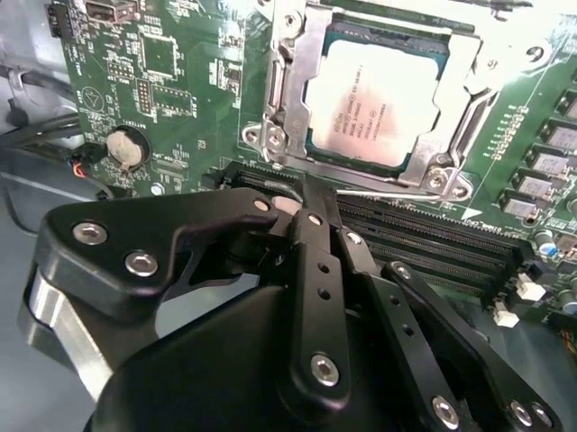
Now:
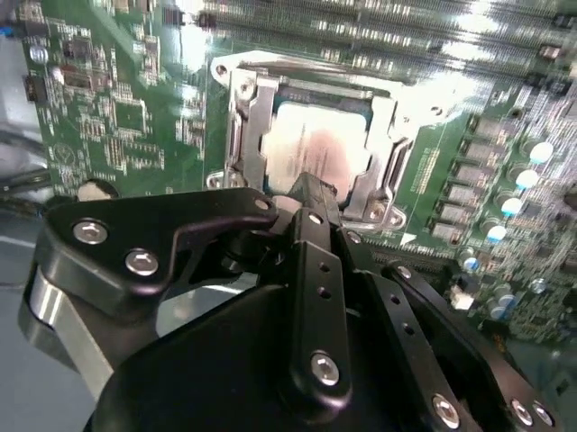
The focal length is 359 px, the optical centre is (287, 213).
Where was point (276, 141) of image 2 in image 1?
[324, 90]
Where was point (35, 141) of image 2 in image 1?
[65, 83]
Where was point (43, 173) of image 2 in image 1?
[75, 118]
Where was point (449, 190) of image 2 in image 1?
[535, 157]
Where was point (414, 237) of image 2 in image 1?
[479, 212]
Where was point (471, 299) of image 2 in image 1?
[542, 289]
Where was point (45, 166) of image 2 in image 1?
[76, 110]
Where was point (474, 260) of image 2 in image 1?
[553, 245]
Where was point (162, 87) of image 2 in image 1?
[195, 19]
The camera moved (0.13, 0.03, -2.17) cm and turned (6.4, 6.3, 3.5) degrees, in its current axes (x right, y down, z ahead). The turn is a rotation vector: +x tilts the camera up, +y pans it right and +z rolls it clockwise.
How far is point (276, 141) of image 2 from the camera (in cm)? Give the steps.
In image 1: (324, 90)
Lens distortion: small
With the camera's turn undone = (324, 90) rotated by (-6.4, -6.3, -3.5) degrees = (278, 133)
Shift in y = 133 - 141 = -8 px, too small to triangulate
Depth ~ 16.3 cm
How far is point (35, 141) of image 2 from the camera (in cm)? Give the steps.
In image 1: (65, 83)
Lens distortion: small
With the camera's turn undone = (65, 83) rotated by (-6.4, -6.3, -3.5) degrees = (8, 134)
Shift in x = 8 - 35 = -27 px
Pixels from centre = 8 - 287 = -279 px
Depth = (focal length * move right - pixels from centre * move ahead) / shift = (359 * 0.13 - (-279) * (-2.17)) / (-27) = (46.67 - 605.43) / (-27) = -558.76 / (-27) = 20.7 cm
